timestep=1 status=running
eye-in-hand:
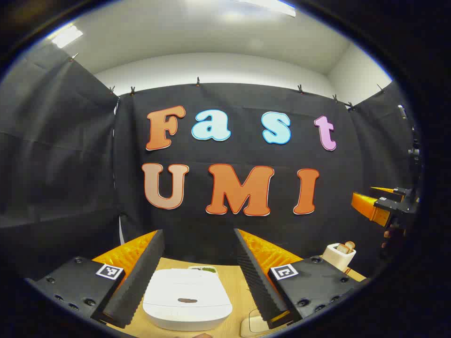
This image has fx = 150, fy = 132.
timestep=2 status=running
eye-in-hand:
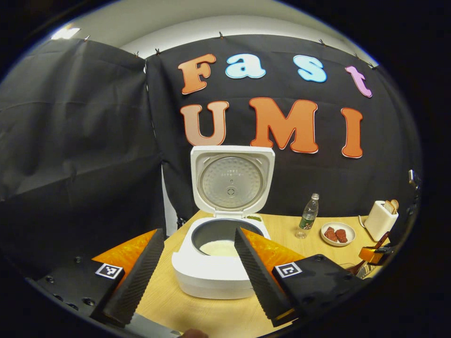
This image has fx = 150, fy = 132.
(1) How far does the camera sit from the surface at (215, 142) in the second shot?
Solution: 35.7 inches
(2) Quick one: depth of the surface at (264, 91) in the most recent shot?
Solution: 27.8 inches
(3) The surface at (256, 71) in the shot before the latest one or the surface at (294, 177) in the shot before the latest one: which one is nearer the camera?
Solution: The surface at (294, 177) in the shot before the latest one
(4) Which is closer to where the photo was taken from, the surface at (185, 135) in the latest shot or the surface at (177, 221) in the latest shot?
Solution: The surface at (185, 135) in the latest shot
